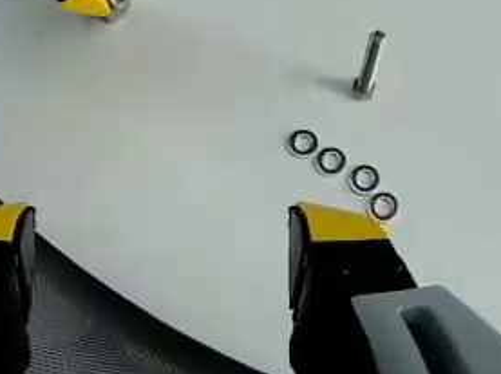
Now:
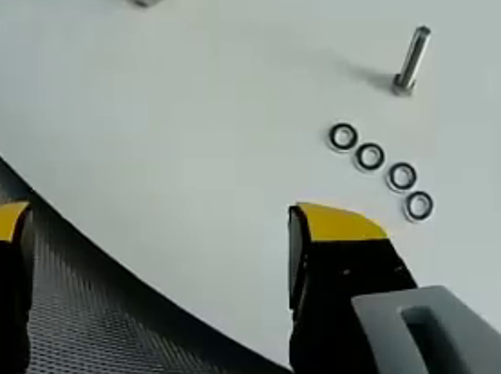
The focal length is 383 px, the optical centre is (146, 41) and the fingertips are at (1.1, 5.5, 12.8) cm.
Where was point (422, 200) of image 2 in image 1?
[386, 201]
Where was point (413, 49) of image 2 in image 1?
[369, 53]
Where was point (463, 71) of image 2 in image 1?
[425, 71]
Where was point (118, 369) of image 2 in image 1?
out of view
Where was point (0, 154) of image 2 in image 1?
out of view
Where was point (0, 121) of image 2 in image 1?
out of view
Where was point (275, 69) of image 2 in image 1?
[236, 79]
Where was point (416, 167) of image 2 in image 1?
[379, 168]
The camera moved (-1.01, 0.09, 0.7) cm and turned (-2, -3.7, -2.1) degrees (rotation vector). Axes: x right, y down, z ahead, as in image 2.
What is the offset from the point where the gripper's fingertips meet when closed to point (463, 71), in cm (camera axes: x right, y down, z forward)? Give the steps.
Same point in image 1: (425, 71)
Lens distortion: too large to triangulate
Depth by eye ≈ 20.0 cm
Right of the camera ≈ 22.3 cm
Down from the camera ≈ 2.1 cm
From the fingertips = (right, down, depth) - fingertips = (22.3, 2.1, 20.0) - (1.1, 5.5, 12.8) = (21.2, -3.4, 7.2) cm
Between the fingers? no
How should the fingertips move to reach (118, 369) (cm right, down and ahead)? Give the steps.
Same point in image 1: out of view, so can't triangulate
Depth by eye ≈ 15.7 cm
Right of the camera ≈ -1.6 cm
Down from the camera ≈ 18.7 cm
From the fingertips = (right, down, depth) - fingertips = (-1.6, 18.7, 15.7) - (1.1, 5.5, 12.8) = (-2.7, 13.2, 2.9) cm
Between the fingers? no
